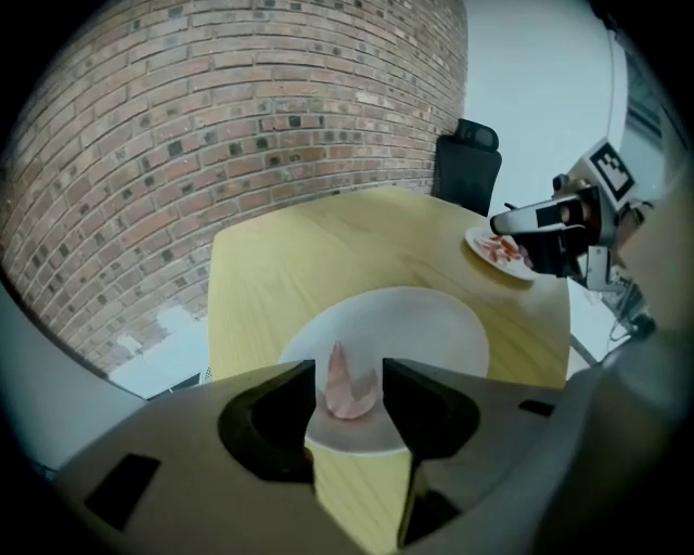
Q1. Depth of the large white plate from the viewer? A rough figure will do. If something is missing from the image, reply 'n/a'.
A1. 14 cm.

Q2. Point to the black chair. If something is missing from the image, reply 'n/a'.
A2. (468, 163)

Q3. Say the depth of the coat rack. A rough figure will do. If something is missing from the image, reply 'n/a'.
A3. n/a

